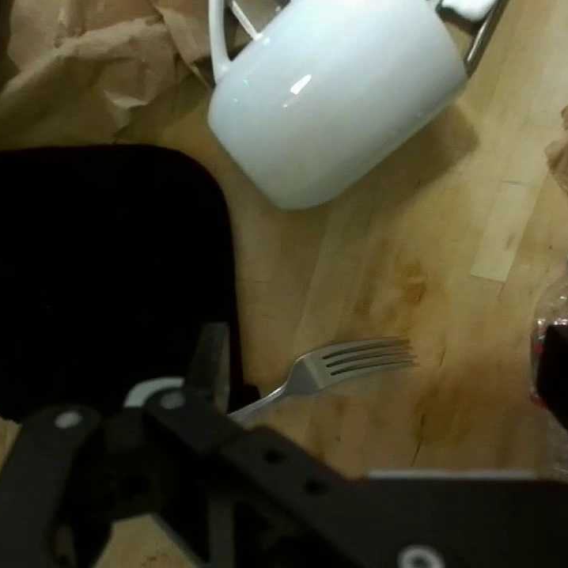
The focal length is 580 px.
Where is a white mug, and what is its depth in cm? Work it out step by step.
Position in the image: (350, 70)
Edges: (210, 103), (450, 103)
Span in the image = 450 − 210 = 240 px
True span ≈ 10.4 cm
Distance = focal length × true span / span in the image = 580 × 10.4 / 240 = 25.1 cm
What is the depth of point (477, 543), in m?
0.082
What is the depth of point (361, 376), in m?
0.371
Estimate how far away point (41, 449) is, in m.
0.099
